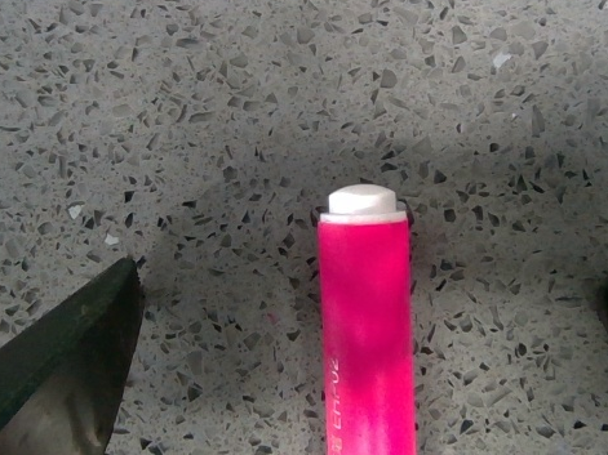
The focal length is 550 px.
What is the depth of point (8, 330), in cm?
10.4
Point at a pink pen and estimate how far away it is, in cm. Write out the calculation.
Pixel: (363, 222)
Edges: (323, 321), (409, 318)
Size in the image = √((409 - 323)² + (321 - 318)²) = 86 px
Real size ≈ 1.4 cm
Distance from the camera = focal length × real size / size in the image = 550 × 1.4 / 86 = 9.0 cm
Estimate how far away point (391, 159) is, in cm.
10.1
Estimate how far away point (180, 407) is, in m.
0.101
